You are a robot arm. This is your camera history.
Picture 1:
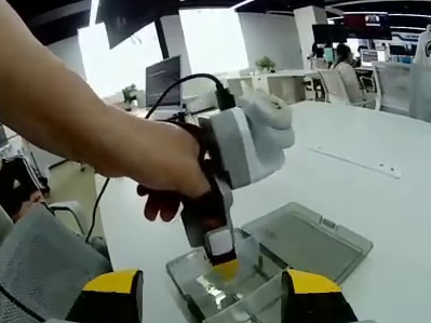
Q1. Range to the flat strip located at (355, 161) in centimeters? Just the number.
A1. 50.8

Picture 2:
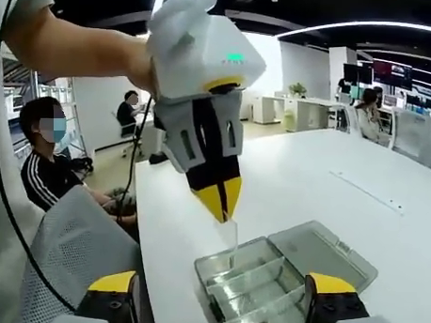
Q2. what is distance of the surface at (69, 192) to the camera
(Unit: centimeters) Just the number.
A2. 25.1

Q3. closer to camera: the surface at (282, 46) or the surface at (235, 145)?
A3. surface at (235, 145)

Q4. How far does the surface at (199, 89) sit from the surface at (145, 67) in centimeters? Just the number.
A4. 7.1

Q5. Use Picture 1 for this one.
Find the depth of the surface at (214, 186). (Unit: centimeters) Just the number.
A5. 18.7

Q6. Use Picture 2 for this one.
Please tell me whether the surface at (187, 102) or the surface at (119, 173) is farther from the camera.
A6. surface at (119, 173)

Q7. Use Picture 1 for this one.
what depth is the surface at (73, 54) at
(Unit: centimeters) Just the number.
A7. 326.5

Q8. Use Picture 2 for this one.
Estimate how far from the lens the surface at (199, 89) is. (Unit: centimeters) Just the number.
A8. 12.9

